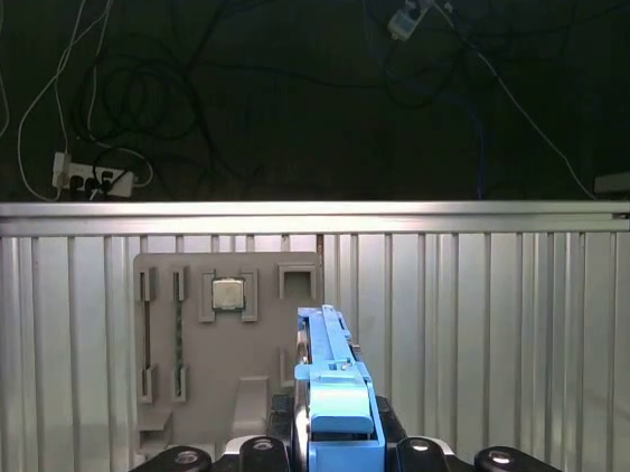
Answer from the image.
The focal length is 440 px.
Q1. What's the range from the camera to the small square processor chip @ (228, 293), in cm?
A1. Approximately 47.9 cm

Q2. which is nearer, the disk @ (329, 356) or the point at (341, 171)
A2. The disk @ (329, 356)

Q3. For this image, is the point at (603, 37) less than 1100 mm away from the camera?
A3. Nope

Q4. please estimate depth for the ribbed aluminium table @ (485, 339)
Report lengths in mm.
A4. Approximately 528 mm

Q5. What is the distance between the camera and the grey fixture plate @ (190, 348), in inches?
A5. Approximately 19.1 in

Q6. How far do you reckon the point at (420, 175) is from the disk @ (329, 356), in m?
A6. Approximately 1.267 m

